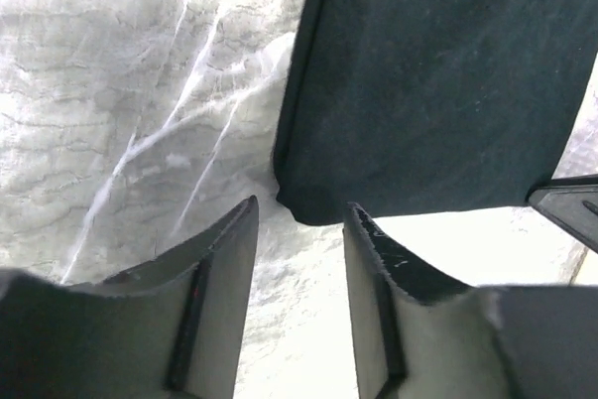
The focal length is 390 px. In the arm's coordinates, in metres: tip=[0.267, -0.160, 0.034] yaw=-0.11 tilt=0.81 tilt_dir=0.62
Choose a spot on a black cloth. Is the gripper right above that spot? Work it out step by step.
Black cloth: pixel (448, 41)
Going straight down, the gripper lands at: (267, 187)
Error right in the picture ~ 0.094 m
Error up in the picture ~ 0.058 m
Picture right, in the arm's axes = (cos(yaw), sin(yaw)) = (cos(-0.11), sin(-0.11)) = (0.994, -0.110)
Picture up, in the arm's axes = (-sin(yaw), cos(yaw)) = (0.110, 0.994)
Move = error right * picture right + error up * picture up = 0.094 * (0.994, -0.110) + 0.058 * (0.110, 0.994) = (0.100, 0.047) m
Target = tip + move = (0.267, -0.160) + (0.100, 0.047) = (0.367, -0.113) m
Distance to move = sqrt(0.100**2 + 0.047**2) = 0.110 m
Lined up (within 0.02 m)? 0.110 >= 0.02, so no
